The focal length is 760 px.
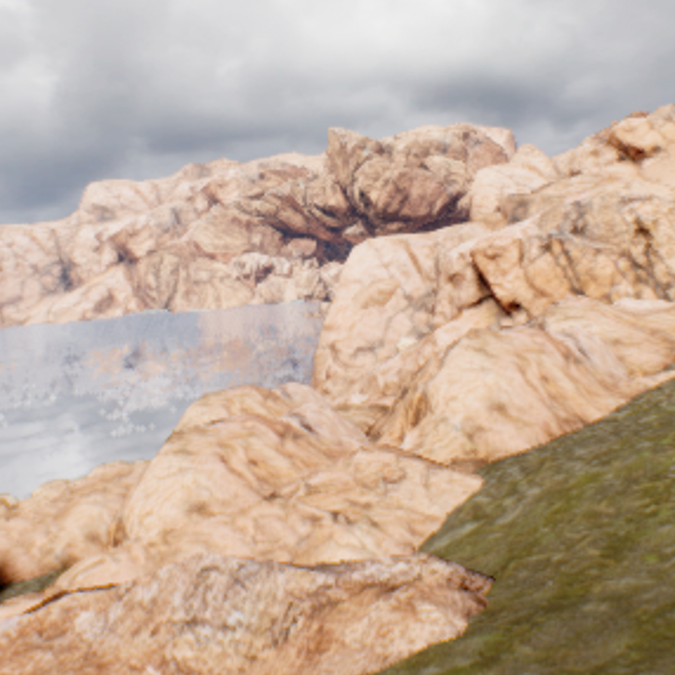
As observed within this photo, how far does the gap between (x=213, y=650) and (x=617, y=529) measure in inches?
439

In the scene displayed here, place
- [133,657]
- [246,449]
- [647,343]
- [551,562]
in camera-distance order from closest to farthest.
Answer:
1. [133,657]
2. [551,562]
3. [246,449]
4. [647,343]

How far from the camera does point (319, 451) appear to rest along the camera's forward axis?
40.2m

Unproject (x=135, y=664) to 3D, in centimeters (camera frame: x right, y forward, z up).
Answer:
(-470, 1905, -731)

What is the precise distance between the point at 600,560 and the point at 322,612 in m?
7.16

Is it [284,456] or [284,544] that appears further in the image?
[284,456]

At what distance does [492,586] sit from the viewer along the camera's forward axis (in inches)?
851

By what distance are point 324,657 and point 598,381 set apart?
29380 mm

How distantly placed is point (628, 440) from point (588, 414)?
32.8 feet

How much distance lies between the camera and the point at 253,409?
62.2 m

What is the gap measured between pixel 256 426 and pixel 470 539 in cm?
1570

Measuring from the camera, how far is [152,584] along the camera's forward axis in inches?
836

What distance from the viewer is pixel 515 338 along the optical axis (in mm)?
42705

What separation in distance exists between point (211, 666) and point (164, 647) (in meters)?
1.24

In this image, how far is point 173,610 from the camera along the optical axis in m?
20.3

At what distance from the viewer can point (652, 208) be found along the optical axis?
76441 mm

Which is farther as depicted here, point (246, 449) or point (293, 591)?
point (246, 449)

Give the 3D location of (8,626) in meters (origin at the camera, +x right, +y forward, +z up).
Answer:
(-8.78, 21.62, -7.42)

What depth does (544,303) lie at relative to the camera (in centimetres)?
7956

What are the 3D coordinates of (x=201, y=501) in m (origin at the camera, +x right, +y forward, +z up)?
(-5.77, 33.54, -6.58)

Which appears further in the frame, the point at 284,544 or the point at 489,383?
the point at 489,383

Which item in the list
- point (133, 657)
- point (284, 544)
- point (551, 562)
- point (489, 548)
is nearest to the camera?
point (133, 657)

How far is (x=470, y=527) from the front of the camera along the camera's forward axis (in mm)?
27212
